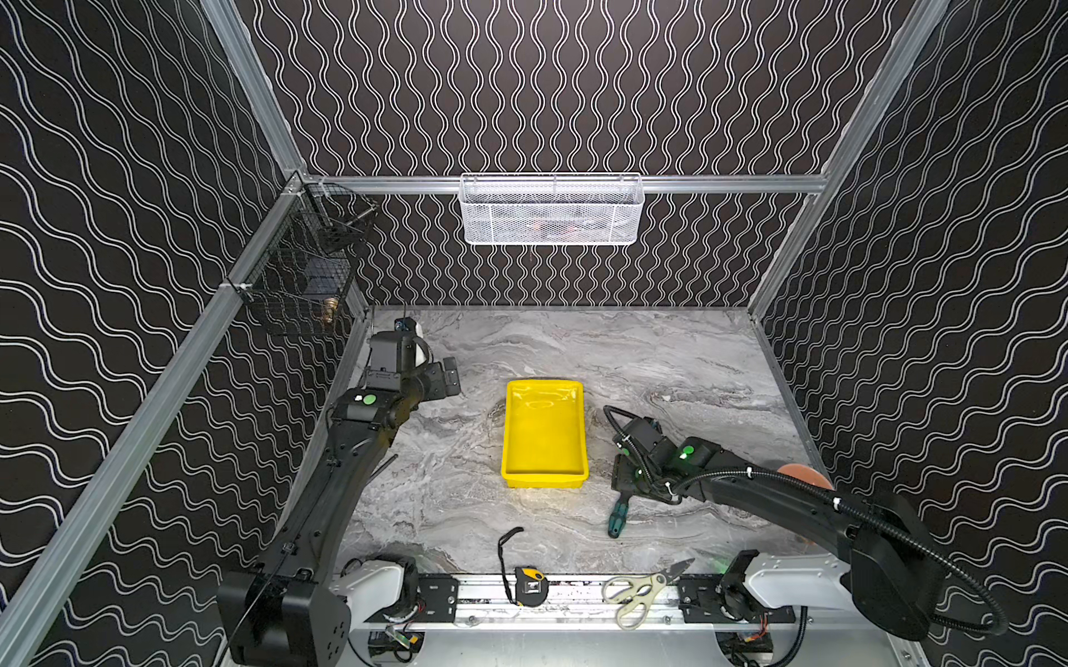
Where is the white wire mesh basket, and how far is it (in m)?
(533, 202), 0.606 m
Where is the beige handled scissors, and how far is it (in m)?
(633, 595), 0.763 m
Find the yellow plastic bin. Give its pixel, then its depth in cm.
(545, 440), 97.1 cm
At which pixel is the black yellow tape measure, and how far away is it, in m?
(532, 585), 0.748 m
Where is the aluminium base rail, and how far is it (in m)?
(643, 600), 0.755 m
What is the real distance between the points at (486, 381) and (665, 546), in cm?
54.9
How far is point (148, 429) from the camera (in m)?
0.544
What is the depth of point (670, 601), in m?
0.768
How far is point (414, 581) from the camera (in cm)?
68.2
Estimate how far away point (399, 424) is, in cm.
56.3
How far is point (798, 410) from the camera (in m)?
1.070
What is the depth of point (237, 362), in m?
0.754
